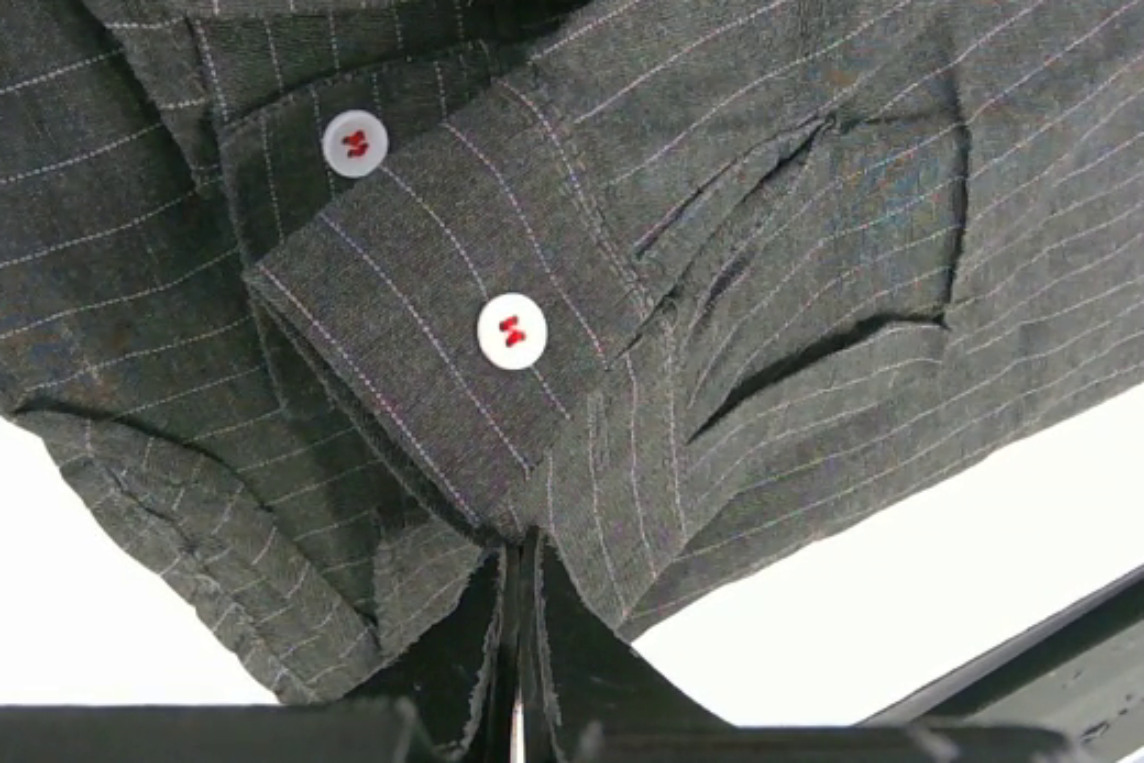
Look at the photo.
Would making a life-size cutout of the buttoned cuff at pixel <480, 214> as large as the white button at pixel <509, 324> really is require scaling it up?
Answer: No.
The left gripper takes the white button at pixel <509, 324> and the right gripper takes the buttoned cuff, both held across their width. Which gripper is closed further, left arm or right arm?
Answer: Left arm.
